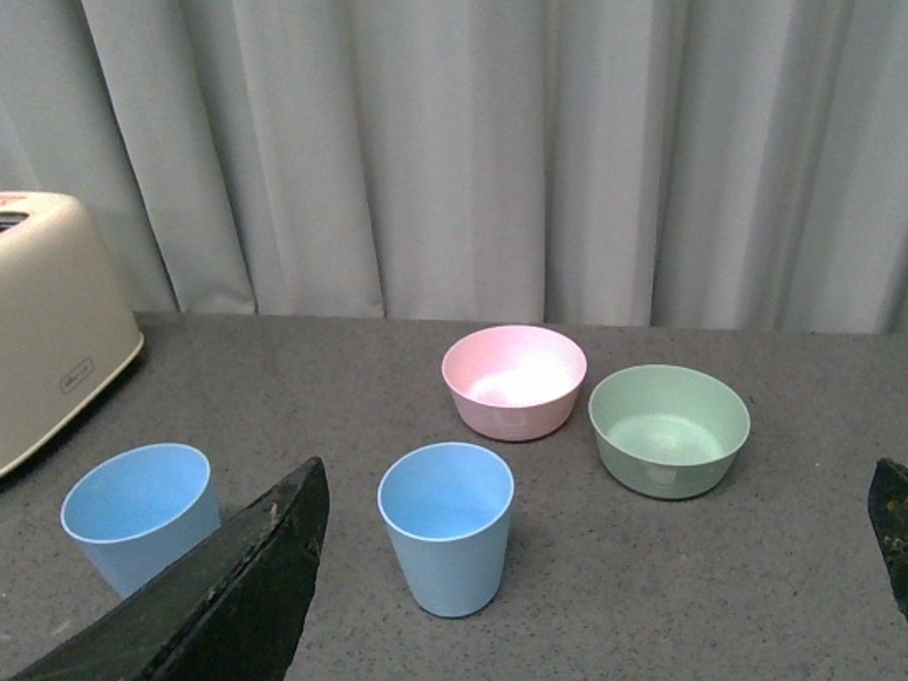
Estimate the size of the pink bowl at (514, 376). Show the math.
Real size ≈ 11.4 cm
Opposite edges: (446, 382), (580, 382)
Size in the image = 580 − 446 = 134 px
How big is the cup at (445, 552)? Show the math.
Real size ≈ 10.2 cm
Opposite edges: (445, 443), (445, 617)
Size in the image = 617 − 443 = 174 px
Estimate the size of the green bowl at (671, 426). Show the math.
Real size ≈ 11.5 cm
Opposite edges: (595, 431), (748, 431)
Size in the image = 748 − 595 = 153 px
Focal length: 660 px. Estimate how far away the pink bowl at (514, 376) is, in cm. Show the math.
Depth = focal length × real size / size in the image = 660 × 11.4 / 134 = 56.1 cm
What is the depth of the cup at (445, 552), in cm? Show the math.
Depth = focal length × real size / size in the image = 660 × 10.2 / 174 = 38.7 cm
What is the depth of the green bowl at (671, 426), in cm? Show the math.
Depth = focal length × real size / size in the image = 660 × 11.5 / 153 = 49.6 cm
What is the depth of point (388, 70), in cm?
58.9
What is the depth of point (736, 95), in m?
0.600
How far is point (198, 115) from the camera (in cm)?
60.1
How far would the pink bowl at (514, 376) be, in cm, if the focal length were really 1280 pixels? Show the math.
Depth = focal length × real size / size in the image = 1280 × 11.4 / 134 = 108.9 cm
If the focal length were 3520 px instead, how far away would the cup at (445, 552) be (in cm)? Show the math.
Depth = focal length × real size / size in the image = 3520 × 10.2 / 174 = 206.3 cm
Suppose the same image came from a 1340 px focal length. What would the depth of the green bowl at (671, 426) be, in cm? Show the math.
Depth = focal length × real size / size in the image = 1340 × 11.5 / 153 = 100.7 cm
